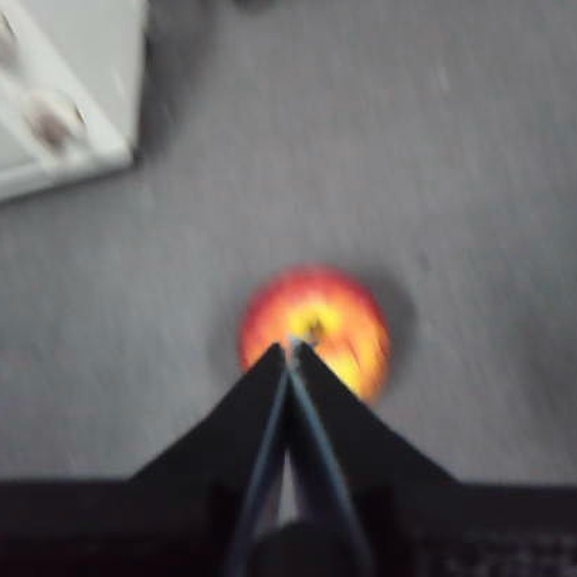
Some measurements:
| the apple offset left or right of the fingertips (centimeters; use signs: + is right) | +1.1 |
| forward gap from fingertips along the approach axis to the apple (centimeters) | 14.8 |
